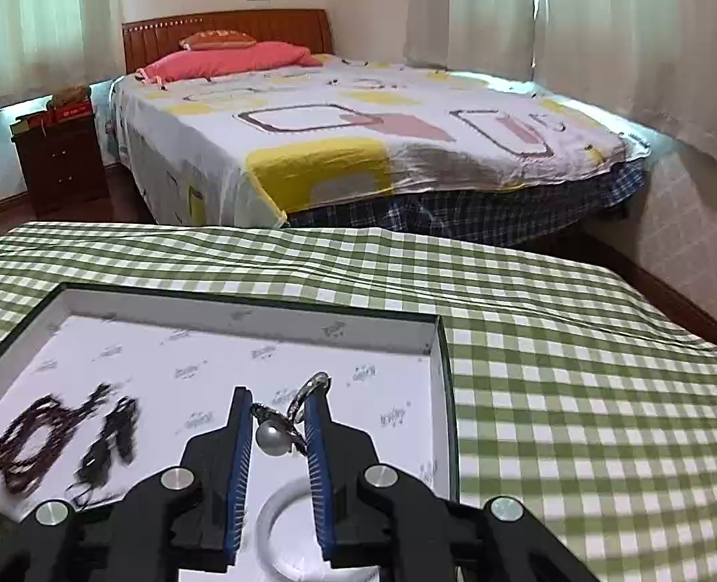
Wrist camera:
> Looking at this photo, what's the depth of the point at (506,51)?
It's roughly 143.0 centimetres from the lens.
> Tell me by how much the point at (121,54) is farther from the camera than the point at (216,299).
141.0 centimetres farther.
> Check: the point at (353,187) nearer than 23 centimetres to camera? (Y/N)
N
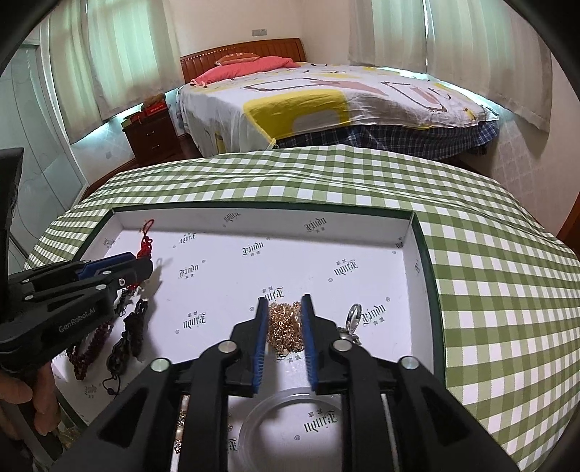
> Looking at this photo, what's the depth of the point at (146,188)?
It's roughly 30.3 centimetres from the lens.
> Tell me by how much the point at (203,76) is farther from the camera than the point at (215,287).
127.2 centimetres farther.
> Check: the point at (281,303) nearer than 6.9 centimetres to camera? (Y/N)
N
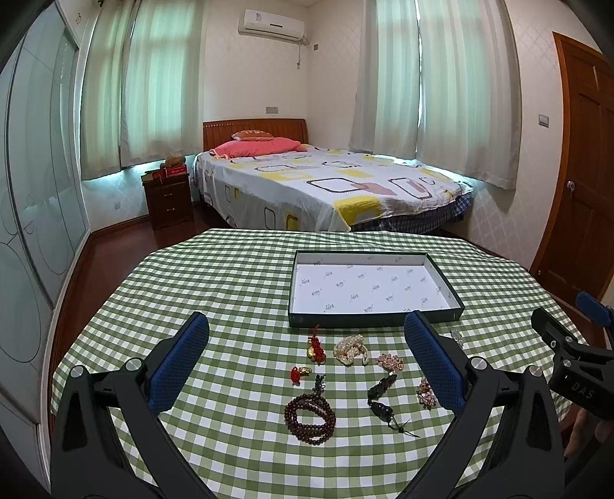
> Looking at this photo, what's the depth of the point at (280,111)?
It's roughly 261.0 centimetres from the lens.
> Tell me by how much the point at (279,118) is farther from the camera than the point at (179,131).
71.4 centimetres farther.
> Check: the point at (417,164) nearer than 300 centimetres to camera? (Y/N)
Y
